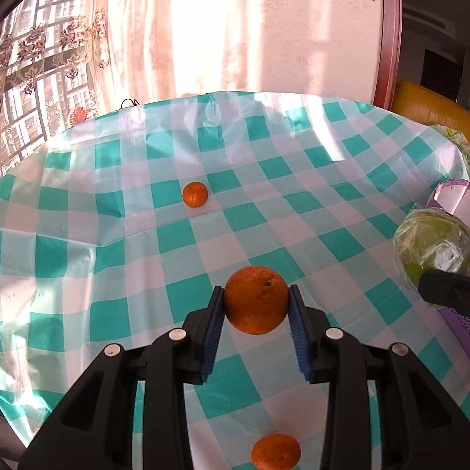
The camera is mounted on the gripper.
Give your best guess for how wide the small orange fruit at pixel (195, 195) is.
1.7 in
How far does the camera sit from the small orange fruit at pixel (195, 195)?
13.8 in
